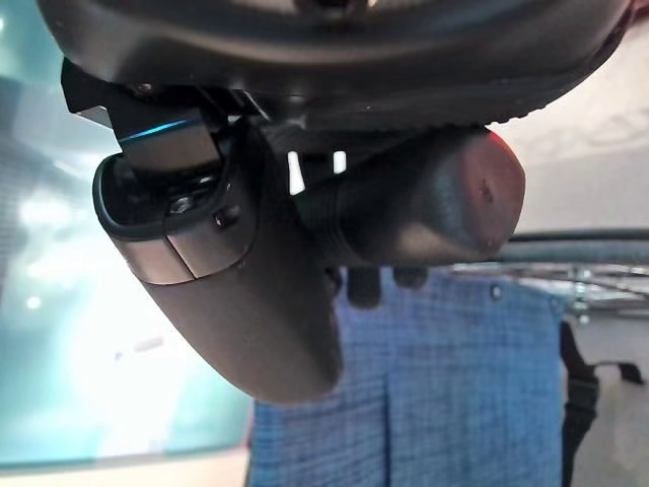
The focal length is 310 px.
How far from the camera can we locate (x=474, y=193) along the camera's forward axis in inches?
2.73

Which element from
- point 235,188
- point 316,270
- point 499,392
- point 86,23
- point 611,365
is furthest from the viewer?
point 611,365

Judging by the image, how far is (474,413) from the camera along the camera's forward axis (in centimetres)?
33.3

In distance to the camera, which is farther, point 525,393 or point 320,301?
point 525,393

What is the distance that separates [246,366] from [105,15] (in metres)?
0.08

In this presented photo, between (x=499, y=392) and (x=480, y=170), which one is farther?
(x=499, y=392)

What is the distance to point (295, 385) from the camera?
0.09 metres

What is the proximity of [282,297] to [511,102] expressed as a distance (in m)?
0.06

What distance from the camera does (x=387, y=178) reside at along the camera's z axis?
0.252 ft

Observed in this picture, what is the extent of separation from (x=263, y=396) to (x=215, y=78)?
8.6 cm

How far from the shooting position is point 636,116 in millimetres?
554

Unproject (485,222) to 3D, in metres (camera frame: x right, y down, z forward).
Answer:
(0.037, -0.007, 0.069)

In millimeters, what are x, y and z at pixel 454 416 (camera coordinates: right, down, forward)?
(135, 168, 315)

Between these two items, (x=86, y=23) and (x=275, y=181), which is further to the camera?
(x=275, y=181)

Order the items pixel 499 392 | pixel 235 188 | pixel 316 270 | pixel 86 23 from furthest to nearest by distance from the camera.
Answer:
pixel 499 392 → pixel 316 270 → pixel 235 188 → pixel 86 23

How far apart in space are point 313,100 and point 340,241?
41 millimetres

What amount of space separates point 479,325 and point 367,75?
37.5 centimetres

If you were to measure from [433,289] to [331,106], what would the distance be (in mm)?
298

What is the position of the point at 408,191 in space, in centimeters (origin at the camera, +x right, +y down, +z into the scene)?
(2.0, -1.5, 7.2)

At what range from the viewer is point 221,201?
5.9 cm

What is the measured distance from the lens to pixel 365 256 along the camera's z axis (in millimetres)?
84

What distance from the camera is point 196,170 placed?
0.200ft

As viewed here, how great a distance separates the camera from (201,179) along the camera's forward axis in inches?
2.40
